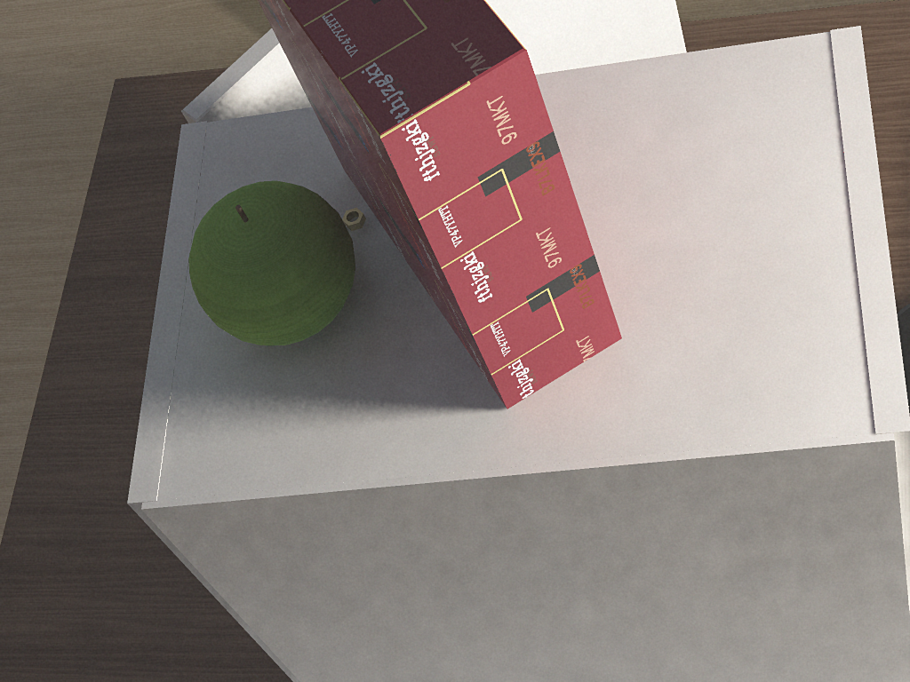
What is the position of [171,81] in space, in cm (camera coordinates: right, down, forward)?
(-30.6, -28.0, 185.7)

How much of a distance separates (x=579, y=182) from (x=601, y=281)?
0.106 meters

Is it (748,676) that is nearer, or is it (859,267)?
(859,267)

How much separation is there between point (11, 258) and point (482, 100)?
2.273m

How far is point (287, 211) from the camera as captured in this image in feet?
2.563

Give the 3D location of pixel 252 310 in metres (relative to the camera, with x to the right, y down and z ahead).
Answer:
(-0.091, -0.014, 0.778)

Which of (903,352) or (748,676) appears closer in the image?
(748,676)

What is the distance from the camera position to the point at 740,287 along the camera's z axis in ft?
2.559

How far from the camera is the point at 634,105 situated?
850 mm

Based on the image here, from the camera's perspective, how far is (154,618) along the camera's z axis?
4.972 feet

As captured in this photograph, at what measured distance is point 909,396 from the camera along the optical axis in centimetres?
143.8

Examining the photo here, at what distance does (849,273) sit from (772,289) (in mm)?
34

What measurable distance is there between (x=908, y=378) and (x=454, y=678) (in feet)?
2.020

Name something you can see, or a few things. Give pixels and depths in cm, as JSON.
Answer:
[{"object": "nut", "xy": [352, 215], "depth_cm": 85.6}]

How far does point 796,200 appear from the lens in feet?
2.615

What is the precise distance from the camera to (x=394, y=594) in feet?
2.873

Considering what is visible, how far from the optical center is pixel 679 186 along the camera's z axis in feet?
2.683

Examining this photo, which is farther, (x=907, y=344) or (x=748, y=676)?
(x=907, y=344)
